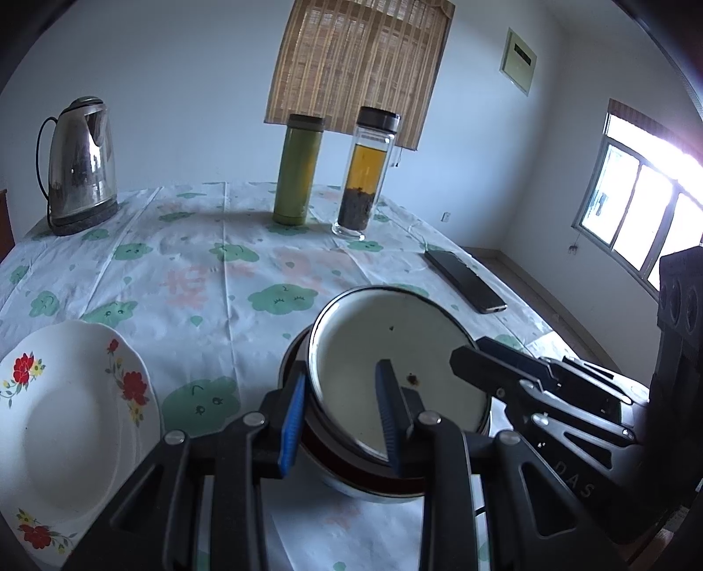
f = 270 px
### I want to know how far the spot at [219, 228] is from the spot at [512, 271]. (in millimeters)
About 3451 millimeters apart.

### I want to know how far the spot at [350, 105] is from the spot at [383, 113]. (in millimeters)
About 1557 millimeters apart.

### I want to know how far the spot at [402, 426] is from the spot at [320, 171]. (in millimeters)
About 1885 millimeters apart.

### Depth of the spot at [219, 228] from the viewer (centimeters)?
36.9 centimeters, roughly.

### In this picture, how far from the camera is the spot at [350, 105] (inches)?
The depth is 57.8 inches.

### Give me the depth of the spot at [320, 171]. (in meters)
Approximately 1.707 meters.

